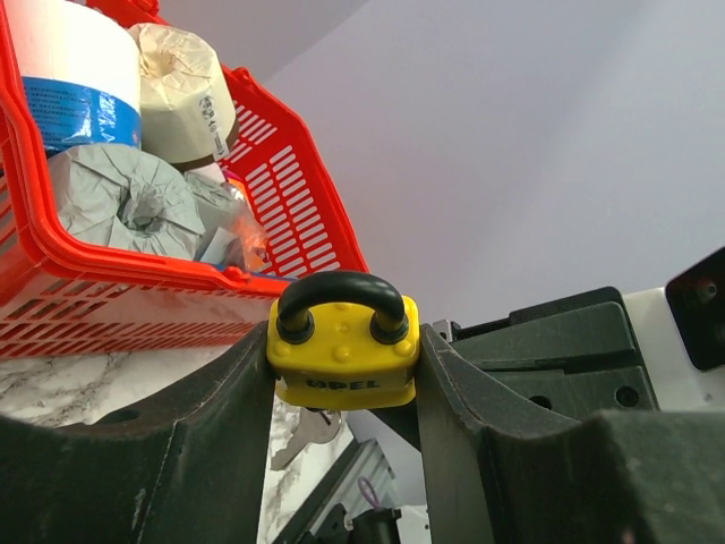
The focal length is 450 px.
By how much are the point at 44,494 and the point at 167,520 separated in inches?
1.05

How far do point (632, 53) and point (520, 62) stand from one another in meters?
0.167

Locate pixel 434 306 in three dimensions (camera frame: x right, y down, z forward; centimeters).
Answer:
(12.8, 5.4, 82.9)

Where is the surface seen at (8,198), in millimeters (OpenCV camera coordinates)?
(-216, -48, 266)

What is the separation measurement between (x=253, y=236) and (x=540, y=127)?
1.678 feet

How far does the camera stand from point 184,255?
34.3 cm

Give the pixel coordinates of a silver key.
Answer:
(299,436)

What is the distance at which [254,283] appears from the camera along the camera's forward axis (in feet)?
1.243

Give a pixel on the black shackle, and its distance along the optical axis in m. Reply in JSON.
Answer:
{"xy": [340, 292], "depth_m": 0.105}

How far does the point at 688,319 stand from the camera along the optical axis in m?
0.183

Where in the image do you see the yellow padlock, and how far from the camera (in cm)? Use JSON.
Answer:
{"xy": [343, 357], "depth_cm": 12.0}

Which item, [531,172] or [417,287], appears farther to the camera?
[417,287]

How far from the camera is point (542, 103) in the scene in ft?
2.417

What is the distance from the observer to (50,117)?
30.2 centimetres

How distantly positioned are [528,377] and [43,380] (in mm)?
453

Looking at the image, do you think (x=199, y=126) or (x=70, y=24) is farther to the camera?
(x=199, y=126)

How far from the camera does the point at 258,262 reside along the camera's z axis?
0.643 m

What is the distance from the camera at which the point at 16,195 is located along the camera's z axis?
240mm

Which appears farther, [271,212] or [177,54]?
[271,212]

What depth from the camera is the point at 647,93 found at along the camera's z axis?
2.250 ft
